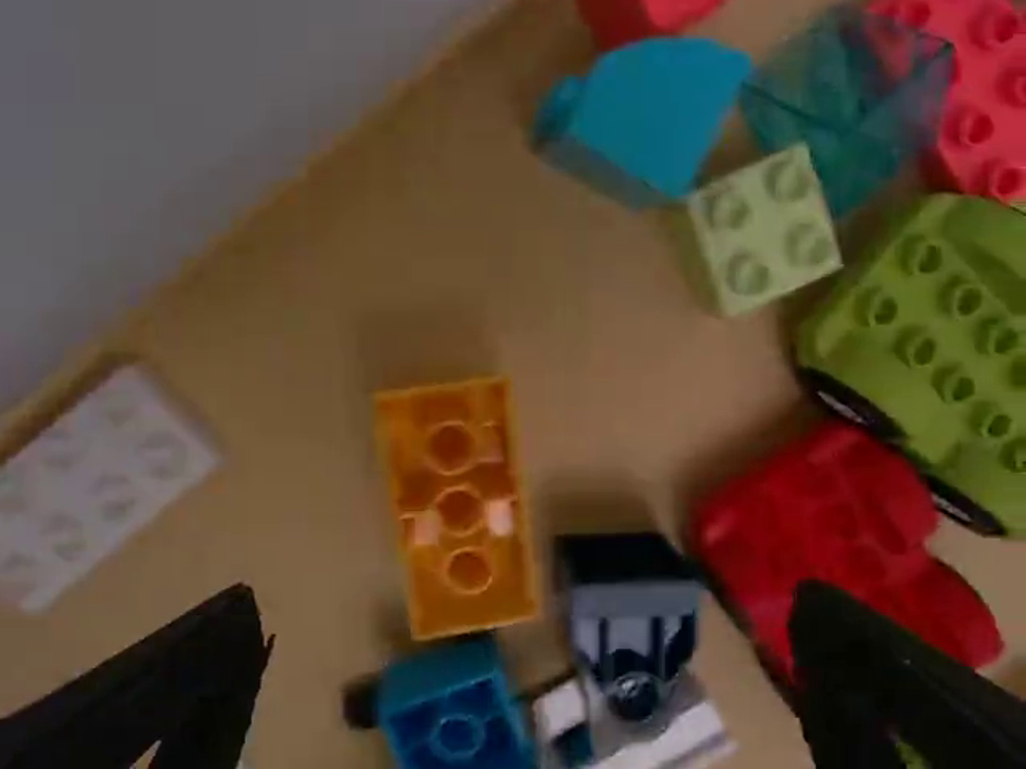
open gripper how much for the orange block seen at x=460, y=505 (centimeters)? Best guess: 3.1 cm.
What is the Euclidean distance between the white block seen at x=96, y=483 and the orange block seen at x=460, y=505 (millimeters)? They're about 91 mm apart.
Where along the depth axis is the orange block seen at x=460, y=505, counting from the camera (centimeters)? Maybe 15.3 cm.
